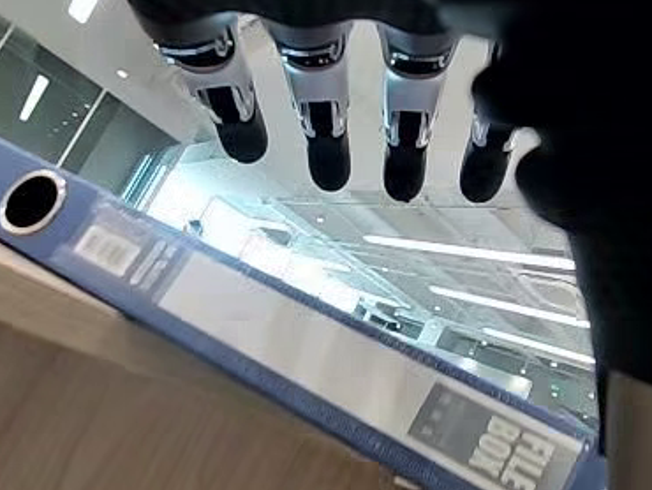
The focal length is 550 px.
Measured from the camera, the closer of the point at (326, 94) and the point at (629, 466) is the point at (629, 466).
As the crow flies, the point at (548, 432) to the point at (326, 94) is 126mm.
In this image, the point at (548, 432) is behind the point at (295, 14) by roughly 66mm.
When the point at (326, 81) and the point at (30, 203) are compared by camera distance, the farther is the point at (30, 203).
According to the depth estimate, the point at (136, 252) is 234mm from the camera.
